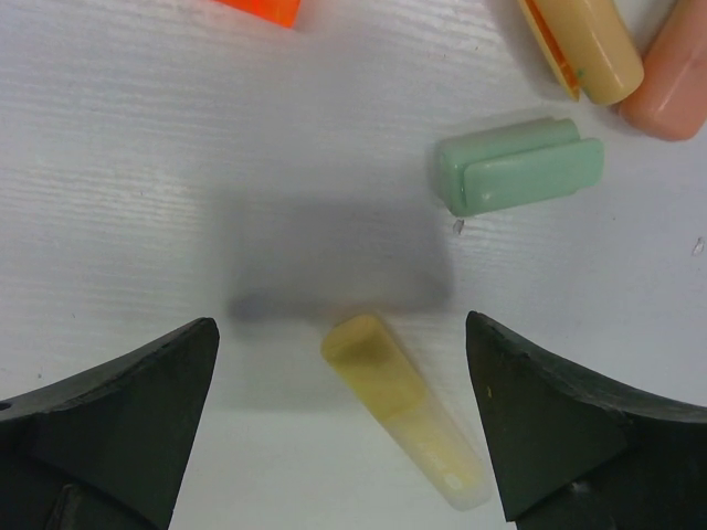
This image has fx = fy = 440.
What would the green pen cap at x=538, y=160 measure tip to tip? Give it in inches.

1.9

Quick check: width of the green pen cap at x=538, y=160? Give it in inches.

0.9

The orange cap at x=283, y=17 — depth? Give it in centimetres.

10.9

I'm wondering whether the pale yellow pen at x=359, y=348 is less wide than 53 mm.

yes

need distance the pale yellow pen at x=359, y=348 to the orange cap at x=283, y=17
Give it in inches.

4.0

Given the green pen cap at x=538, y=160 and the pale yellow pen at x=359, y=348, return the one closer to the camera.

green pen cap

